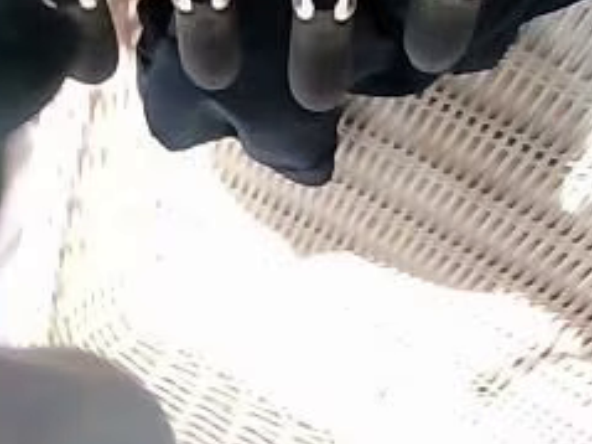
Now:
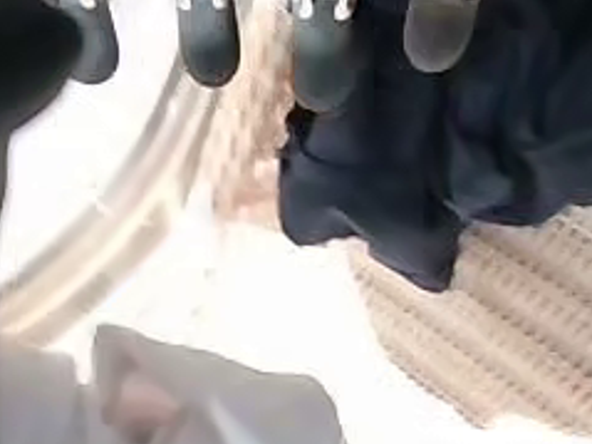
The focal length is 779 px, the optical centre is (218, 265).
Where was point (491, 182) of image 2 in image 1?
[371, 44]
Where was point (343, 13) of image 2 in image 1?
on the gripper
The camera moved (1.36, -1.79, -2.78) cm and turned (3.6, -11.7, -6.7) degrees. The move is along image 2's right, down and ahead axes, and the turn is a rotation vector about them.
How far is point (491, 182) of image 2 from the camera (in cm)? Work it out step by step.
Match in image 1: (371, 44)
Lens distortion: small
Corrected for the turn = (371, 44) rotated by (-3.6, 11.7, 6.7) degrees = (565, 113)
Shift in x = 565 − 491 = 74 px
Pixels from centre = 565 − 218 = 347 px
Depth = (focal length × move right − pixels from centre × move ahead) / shift = (779 × 1.36 − 347 × (-2.78)) / 74 = (1059.44 − (-964.66)) / 74 = 2024.1 / 74 = 27.4 cm
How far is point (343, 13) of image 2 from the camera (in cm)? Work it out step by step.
Match in image 1: it moves with the camera, so can't triangulate
Estimated depth ≈ 15.3 cm
